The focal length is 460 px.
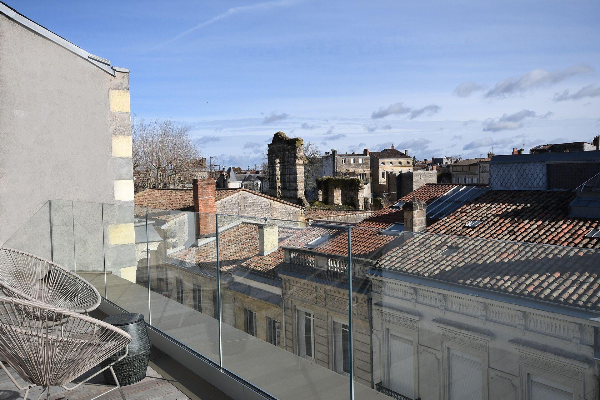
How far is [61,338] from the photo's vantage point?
226cm

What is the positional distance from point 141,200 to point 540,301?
733 inches

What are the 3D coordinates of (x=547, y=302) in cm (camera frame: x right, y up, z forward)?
(78, -33, 146)

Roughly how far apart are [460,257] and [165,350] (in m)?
2.67

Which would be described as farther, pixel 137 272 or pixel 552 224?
pixel 552 224

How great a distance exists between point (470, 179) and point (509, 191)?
3962 centimetres

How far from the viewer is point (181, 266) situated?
3.47m

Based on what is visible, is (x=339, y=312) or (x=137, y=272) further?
(x=137, y=272)

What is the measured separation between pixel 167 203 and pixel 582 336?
54.4 ft

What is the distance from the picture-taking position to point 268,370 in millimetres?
2625

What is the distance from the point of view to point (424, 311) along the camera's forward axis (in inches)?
69.9

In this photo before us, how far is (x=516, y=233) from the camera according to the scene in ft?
34.9

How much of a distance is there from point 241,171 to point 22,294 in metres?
68.1

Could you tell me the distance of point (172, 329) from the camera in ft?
11.6

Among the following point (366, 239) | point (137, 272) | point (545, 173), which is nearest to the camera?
point (366, 239)

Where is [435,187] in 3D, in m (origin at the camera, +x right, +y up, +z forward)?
(4.79, 0.44, 16.36)

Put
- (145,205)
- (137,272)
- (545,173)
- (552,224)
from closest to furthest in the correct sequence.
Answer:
(137,272), (552,224), (545,173), (145,205)

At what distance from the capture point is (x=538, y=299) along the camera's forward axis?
4.88ft

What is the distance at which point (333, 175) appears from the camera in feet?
169

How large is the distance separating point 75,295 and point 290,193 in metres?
17.8

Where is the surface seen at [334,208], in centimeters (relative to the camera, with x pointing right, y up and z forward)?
(199, -47, 2644)

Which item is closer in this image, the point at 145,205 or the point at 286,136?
the point at 145,205

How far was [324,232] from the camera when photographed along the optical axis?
7.61 feet
